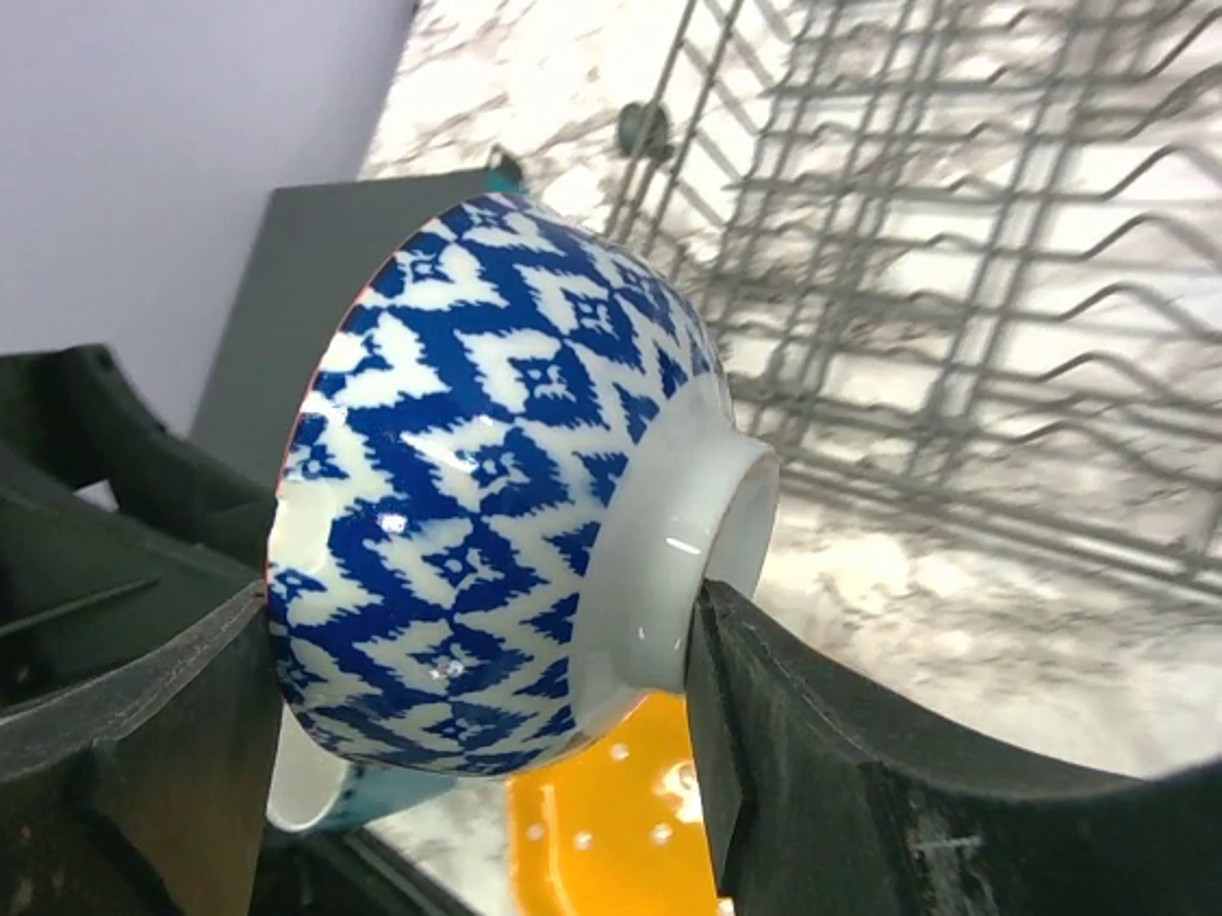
The bowl seen at x=519, y=474 appears at a camera distance of 5 inches.
The real width of the bowl seen at x=519, y=474 is roughly 3 inches.
The true length of the bowl seen at x=519, y=474, not its pixel size, is 4 inches.
